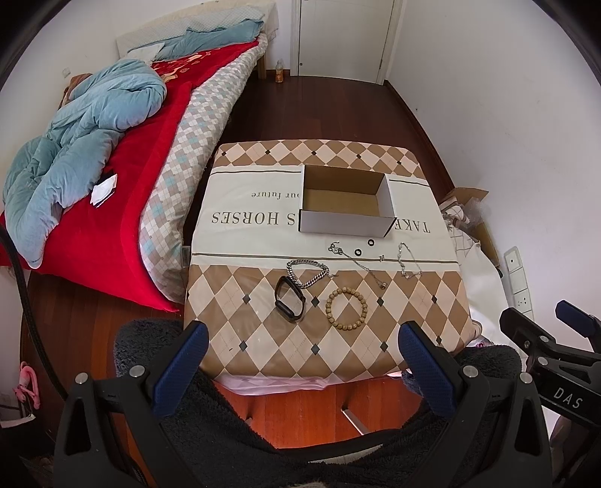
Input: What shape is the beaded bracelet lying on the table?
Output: A round ring
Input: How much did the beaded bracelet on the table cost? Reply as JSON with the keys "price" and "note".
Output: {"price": null, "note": "The price can't be told from the photo."}
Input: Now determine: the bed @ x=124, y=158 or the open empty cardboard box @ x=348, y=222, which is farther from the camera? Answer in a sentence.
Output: Of the two, the bed @ x=124, y=158 and the open empty cardboard box @ x=348, y=222, the farther is the bed.
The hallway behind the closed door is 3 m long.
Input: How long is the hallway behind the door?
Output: The hallway behind the door is 3 m long.
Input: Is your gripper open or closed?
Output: It is open
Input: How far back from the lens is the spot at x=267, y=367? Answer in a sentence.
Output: Seen from the camera, the spot at x=267, y=367 lies at a depth of 34 cm.
